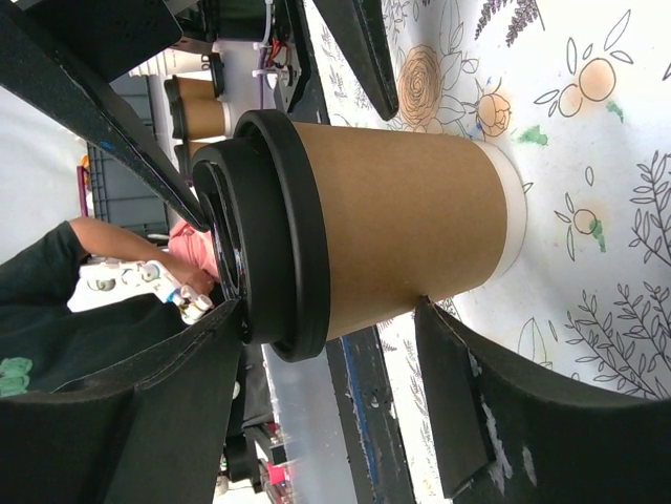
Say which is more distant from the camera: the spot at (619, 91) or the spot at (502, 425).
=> spot at (619, 91)
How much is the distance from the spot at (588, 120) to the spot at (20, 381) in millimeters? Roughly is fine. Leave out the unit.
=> 1130
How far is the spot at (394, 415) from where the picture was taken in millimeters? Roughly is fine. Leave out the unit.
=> 294
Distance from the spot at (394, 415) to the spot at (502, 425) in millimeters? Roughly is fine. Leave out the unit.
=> 235
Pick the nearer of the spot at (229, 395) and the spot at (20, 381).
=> spot at (229, 395)
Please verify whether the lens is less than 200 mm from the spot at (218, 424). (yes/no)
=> Yes
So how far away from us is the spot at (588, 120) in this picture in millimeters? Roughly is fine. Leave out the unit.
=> 127
